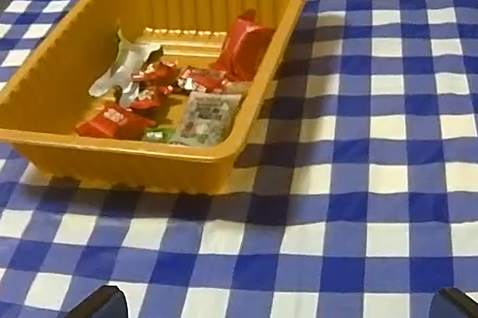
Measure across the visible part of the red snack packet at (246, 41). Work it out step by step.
True size ≈ 5.2 cm
Edge pixels: (231, 76), (256, 22)
Apparent size = √((256 − 231)² + (76 − 22)²) = 60 px
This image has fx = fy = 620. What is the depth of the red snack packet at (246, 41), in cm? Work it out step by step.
Depth = focal length × true size ÷ apparent size = 620 × 5.2 ÷ 60 = 53.7 cm
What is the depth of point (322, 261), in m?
0.390
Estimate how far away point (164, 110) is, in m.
0.522
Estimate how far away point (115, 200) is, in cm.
45.0
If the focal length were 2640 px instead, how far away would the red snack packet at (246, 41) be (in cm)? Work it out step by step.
Depth = focal length × true size ÷ apparent size = 2640 × 5.2 ÷ 60 = 228.8 cm
